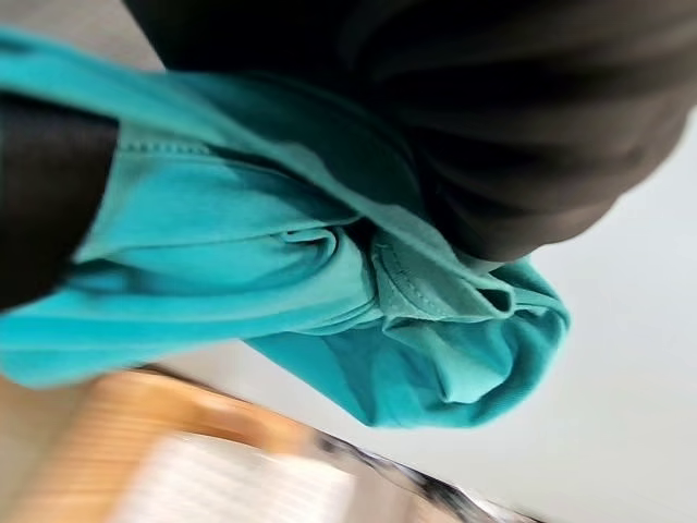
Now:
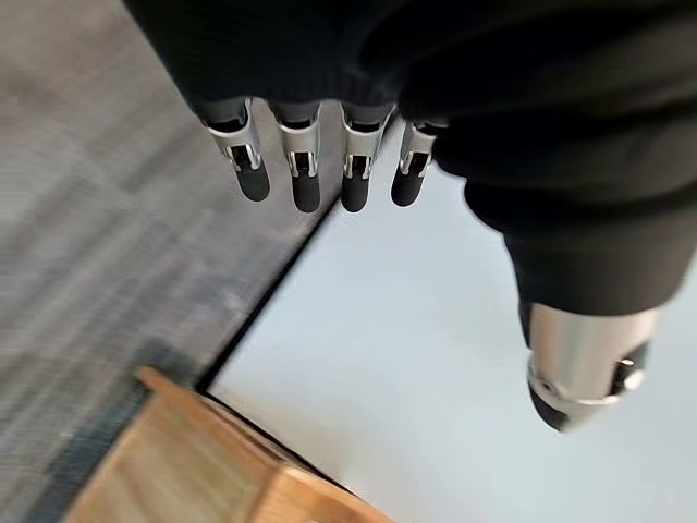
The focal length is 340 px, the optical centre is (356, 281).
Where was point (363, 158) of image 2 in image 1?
moved
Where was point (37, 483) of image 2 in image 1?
out of view
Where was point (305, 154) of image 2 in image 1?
moved
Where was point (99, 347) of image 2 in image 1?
out of view
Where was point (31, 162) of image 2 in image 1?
out of view
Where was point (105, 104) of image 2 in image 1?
out of view
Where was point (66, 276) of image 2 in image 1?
out of view
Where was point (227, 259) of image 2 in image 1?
hidden
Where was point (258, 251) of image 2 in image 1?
hidden
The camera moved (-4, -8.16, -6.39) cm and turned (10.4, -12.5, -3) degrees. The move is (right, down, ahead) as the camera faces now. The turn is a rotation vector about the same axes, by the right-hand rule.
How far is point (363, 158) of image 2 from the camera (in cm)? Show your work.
Same point in image 1: it moved, so can't triangulate
Depth: about 16.1 cm
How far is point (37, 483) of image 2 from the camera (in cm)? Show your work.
Same point in image 1: out of view, so can't triangulate
Depth: about 60.1 cm
